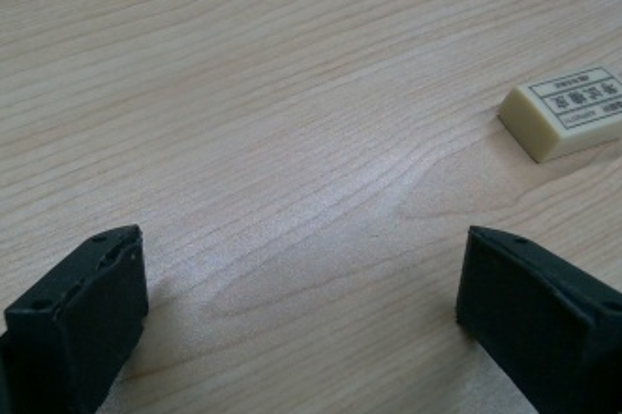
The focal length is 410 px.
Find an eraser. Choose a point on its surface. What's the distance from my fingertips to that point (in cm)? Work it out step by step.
Where the fingertips would meet: at (298, 253), depth ≈ 11.4 cm
Eraser: at (575, 110), depth ≈ 11.7 cm
Ahead = object depth - fingertip depth = 11.7 - 11.4 = 0.3 cm
Right of the fingertips ≈ 8.1 cm
Down from the fingertips ≈ -4.1 cm
Total distance = sqrt(ahead^2 + right^2 + down^2) = sqrt(0.3^2 + 8.1^2 + (-4.1)^2) = 9.1 cm
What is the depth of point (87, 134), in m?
0.130
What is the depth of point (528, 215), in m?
0.116
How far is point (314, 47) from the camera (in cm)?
15.0
